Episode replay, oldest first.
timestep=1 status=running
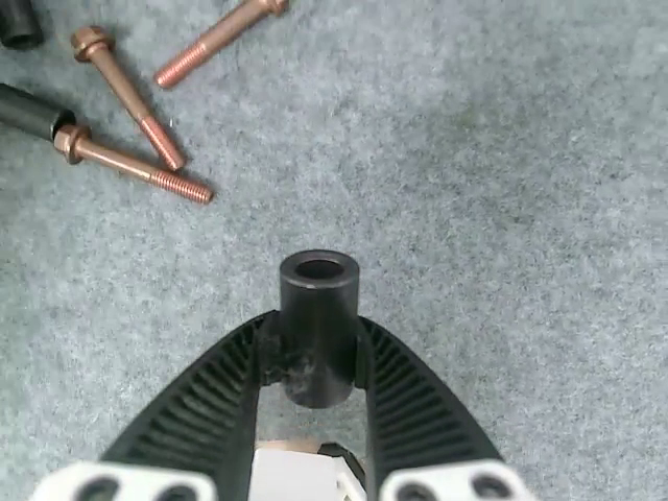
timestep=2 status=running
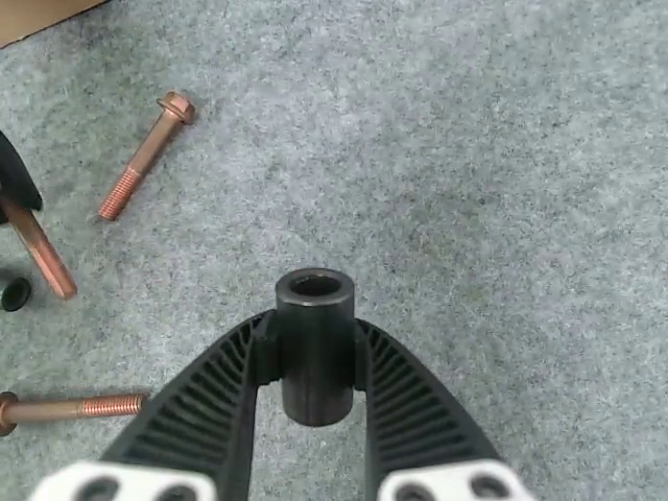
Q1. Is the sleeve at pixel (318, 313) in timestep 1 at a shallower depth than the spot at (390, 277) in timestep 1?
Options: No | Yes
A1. Yes

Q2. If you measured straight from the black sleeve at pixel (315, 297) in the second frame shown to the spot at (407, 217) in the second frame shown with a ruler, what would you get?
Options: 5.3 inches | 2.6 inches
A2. 5.3 inches

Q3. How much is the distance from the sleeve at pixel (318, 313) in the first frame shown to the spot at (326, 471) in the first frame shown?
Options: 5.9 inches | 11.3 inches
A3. 5.9 inches

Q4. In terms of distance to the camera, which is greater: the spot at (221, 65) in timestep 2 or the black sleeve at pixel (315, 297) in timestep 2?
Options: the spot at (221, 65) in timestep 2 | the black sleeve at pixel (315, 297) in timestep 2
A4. the spot at (221, 65) in timestep 2

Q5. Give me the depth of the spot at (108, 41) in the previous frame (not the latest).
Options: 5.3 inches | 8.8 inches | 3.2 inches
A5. 8.8 inches

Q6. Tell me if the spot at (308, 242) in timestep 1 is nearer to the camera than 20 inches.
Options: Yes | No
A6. Yes

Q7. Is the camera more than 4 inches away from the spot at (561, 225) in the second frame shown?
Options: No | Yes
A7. Yes

